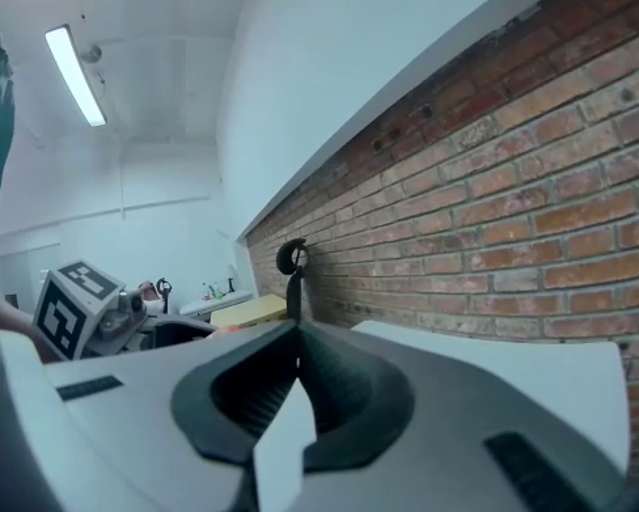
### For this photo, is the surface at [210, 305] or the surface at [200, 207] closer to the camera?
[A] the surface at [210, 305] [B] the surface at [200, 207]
A

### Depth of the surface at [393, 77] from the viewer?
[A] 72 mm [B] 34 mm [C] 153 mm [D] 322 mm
D

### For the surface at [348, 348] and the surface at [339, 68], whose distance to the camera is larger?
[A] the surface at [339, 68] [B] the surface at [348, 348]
A

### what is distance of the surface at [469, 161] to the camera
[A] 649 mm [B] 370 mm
B

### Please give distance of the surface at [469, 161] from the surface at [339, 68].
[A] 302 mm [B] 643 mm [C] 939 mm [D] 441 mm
D

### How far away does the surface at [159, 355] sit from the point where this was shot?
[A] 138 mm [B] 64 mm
B

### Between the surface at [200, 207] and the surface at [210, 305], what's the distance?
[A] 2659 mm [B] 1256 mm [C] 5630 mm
B

